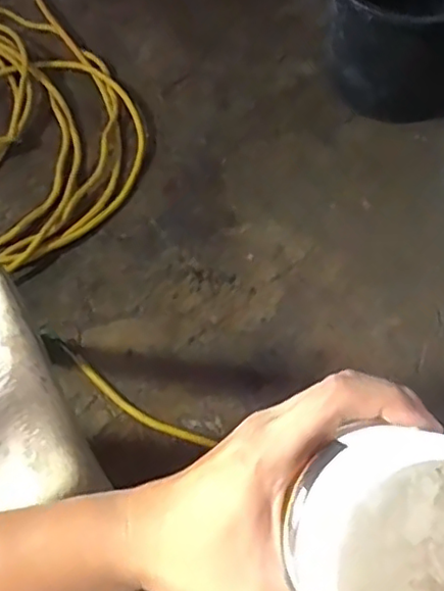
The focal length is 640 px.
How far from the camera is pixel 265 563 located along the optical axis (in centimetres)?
29.3

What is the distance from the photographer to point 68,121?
3.392 ft

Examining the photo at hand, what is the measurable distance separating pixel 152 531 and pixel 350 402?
0.12m

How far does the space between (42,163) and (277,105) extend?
15.47 inches

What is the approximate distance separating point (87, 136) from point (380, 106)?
46.5 centimetres

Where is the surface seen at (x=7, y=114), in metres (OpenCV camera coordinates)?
(-0.351, -0.297, 1.055)

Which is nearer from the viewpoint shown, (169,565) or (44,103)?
(169,565)

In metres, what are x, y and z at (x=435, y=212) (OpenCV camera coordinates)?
(0.313, -0.121, 0.916)

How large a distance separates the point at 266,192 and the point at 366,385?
0.69 m

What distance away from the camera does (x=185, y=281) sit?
3.003 ft

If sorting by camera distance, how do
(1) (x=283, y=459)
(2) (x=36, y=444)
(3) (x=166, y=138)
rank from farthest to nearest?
(3) (x=166, y=138) → (2) (x=36, y=444) → (1) (x=283, y=459)

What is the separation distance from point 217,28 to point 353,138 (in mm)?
331

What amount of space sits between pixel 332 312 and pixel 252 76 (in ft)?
1.48

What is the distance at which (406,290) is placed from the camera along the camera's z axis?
34.23 inches

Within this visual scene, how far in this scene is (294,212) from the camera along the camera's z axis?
0.93 meters

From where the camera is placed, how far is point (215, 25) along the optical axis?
3.639 feet

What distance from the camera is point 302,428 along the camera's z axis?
11.64 inches

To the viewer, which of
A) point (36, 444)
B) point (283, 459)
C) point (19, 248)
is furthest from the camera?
point (19, 248)

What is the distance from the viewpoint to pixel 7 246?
3.014ft

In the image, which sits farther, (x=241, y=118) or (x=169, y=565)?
(x=241, y=118)

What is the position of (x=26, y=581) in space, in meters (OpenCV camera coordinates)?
(-0.094, 0.138, 0.319)

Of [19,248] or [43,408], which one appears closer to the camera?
[43,408]

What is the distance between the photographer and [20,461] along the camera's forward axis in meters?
0.41
